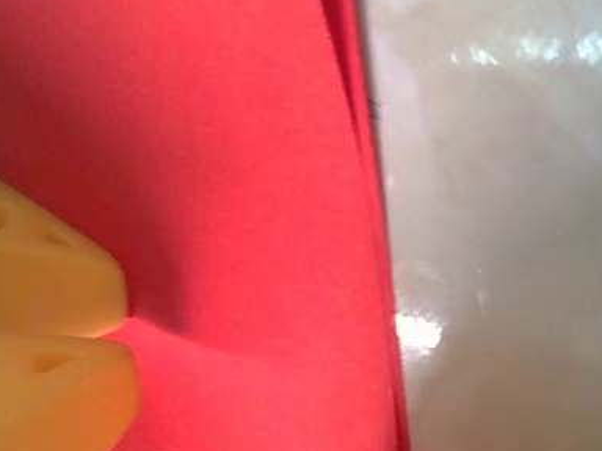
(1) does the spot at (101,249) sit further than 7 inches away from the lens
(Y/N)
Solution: N
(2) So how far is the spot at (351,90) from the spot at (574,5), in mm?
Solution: 29 millimetres
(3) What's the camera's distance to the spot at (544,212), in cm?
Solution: 7.0 centimetres
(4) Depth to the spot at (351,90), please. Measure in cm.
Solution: 8.2 centimetres
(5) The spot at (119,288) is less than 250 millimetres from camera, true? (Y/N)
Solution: Y
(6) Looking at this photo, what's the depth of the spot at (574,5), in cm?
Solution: 6.3 centimetres
